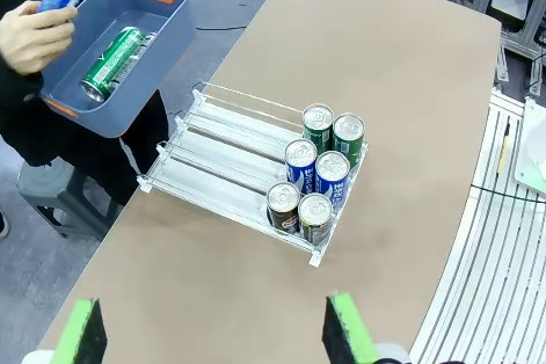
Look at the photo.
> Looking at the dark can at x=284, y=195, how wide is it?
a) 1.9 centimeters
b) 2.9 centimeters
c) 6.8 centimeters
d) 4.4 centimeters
d
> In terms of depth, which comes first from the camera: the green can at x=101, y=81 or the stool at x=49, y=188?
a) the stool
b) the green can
b
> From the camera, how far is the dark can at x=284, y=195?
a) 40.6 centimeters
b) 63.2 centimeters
b
